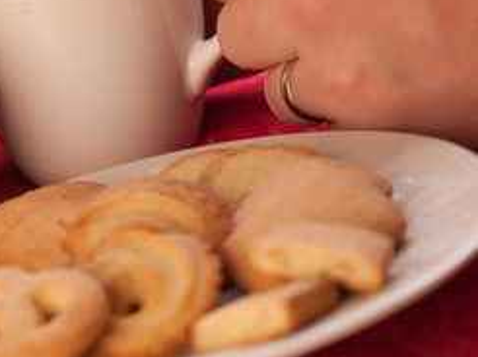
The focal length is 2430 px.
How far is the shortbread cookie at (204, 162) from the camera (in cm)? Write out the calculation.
Edges: (162, 175), (238, 147)
Physical span ≈ 2.2 cm
Span in the image = √((238 − 162)² + (175 − 147)²) = 81 px
Depth = focal length × physical span ÷ span in the image = 2430 × 2.2 ÷ 81 = 66.0 cm
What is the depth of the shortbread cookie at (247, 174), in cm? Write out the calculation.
Edges: (195, 177), (318, 155)
Physical span ≈ 3.4 cm
Span in the image = √((318 − 195)² + (177 − 155)²) = 125 px
Depth = focal length × physical span ÷ span in the image = 2430 × 3.4 ÷ 125 = 66.1 cm
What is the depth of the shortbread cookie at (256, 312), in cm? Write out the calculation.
Edges: (190, 336), (340, 295)
Physical span ≈ 3.8 cm
Span in the image = √((340 − 190)² + (336 − 295)²) = 156 px
Depth = focal length × physical span ÷ span in the image = 2430 × 3.8 ÷ 156 = 59.2 cm
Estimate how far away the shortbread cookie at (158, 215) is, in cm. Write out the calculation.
Edges: (69, 229), (231, 222)
Physical span ≈ 4.2 cm
Span in the image = √((231 − 69)² + (229 − 222)²) = 162 px
Depth = focal length × physical span ÷ span in the image = 2430 × 4.2 ÷ 162 = 63.0 cm
